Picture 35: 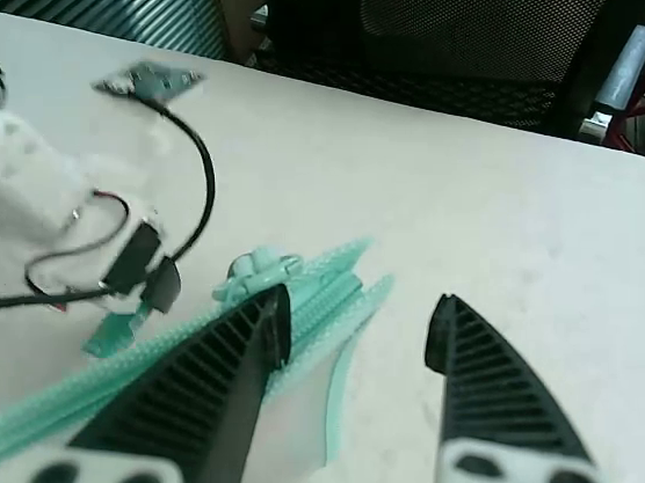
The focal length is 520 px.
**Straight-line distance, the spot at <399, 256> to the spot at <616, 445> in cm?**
Looks like 14.3 cm.

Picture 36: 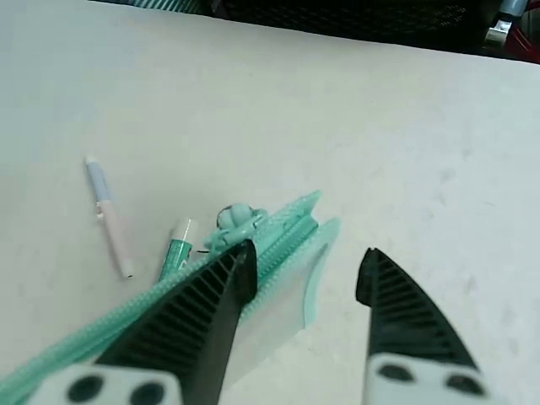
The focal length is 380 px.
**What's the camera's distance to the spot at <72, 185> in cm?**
It's 30.5 cm away.

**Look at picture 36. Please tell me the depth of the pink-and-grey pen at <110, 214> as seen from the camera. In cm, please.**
29.7 cm from the camera.

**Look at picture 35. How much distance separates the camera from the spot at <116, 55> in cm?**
The depth is 36.5 cm.

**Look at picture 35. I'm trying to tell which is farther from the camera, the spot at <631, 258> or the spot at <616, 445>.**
I'd go with the spot at <631, 258>.

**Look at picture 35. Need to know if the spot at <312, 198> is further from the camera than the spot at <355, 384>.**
yep

